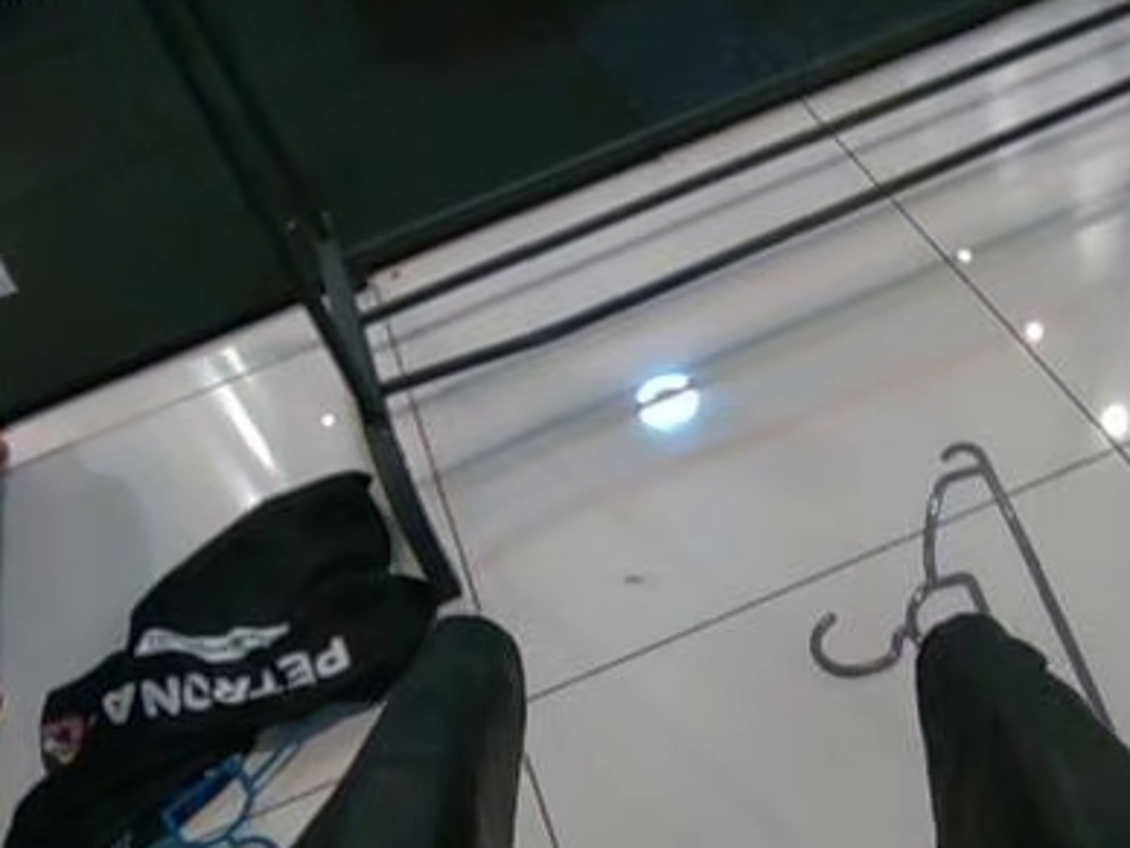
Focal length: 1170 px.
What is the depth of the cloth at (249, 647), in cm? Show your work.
Real span ≈ 34.2 cm
Edge pixels: (33, 790), (388, 556)
Span in the image = √((388 - 33)² + (790 - 556)²) = 425 px
Depth = focal length × real span / span in the image = 1170 × 34.2 / 425 = 94.2 cm
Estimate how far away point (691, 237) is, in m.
1.21
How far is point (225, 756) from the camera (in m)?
0.95
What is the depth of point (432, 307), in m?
1.23
